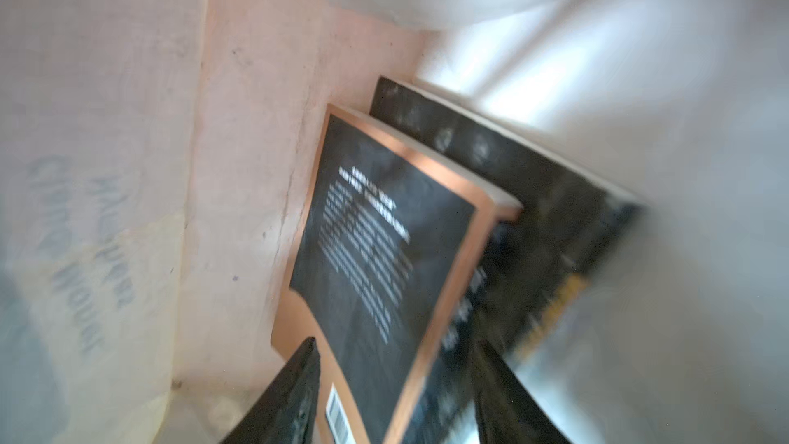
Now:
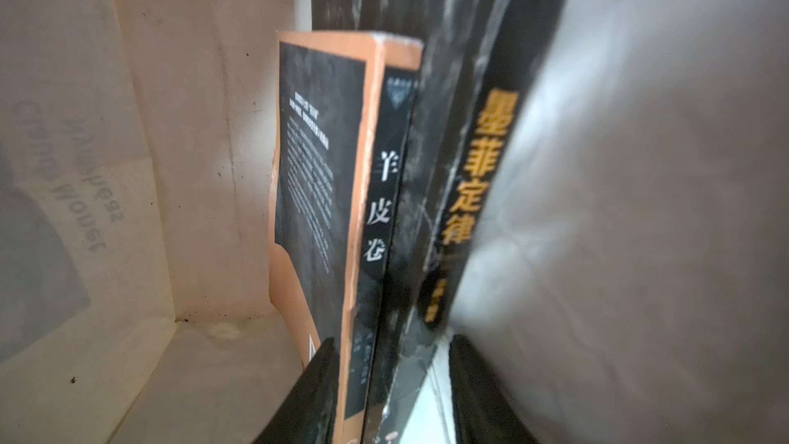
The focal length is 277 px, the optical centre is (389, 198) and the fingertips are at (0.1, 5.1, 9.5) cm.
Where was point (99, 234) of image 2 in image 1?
[99, 328]
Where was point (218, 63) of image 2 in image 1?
[299, 117]
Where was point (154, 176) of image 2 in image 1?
[185, 234]
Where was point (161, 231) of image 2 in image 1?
[177, 296]
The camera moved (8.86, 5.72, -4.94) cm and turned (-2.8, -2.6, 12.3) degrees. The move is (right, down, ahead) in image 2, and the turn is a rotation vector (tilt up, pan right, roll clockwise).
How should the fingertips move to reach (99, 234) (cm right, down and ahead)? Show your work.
Match in image 1: (99, 328)
Lens distortion: small
Corrected for the turn = (99, 328) rotated by (2.8, 2.6, -12.3) degrees = (161, 360)
Disparity in y = 360 − 234 = 126 px
Pixels from centre = 360 − 198 = 162 px
Depth = (focal length × move down − pixels from centre × move ahead) ÷ disparity = (277 × 5.72 − 162 × (-4.94)) ÷ 126 = (1584.44 − (-800.28)) ÷ 126 = 2384.72 ÷ 126 = 18.9 cm
Right of the camera ≈ -19.8 cm
Down from the camera ≈ 2.3 cm
From the fingertips = (right, down, depth) − fingertips = (-19.8, 2.3, 18.9) − (0.1, 5.1, 9.5) = (-19.9, -2.8, 9.4) cm
Would the fingertips close on that exact spot? no
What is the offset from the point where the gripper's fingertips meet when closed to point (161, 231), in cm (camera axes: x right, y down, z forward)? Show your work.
Match in image 1: (177, 296)
Lens distortion: small
Corrected for the turn = (177, 296) rotated by (2.8, 2.6, -12.3) degrees = (223, 318)
Disparity in y = 318 − 231 = 87 px
Pixels from centre = 318 − 198 = 120 px
Depth = (focal length × move down − pixels from centre × move ahead) ÷ disparity = (277 × 5.72 − 120 × (-4.94)) ÷ 87 = (1584.44 − (-592.8)) ÷ 87 = 2177.24 ÷ 87 = 25.0 cm
Right of the camera ≈ -20.6 cm
Down from the camera ≈ 2.8 cm
From the fingertips = (right, down, depth) − fingertips = (-20.6, 2.8, 25.0) − (0.1, 5.1, 9.5) = (-20.7, -2.3, 15.5) cm
Would the fingertips close on that exact spot? no
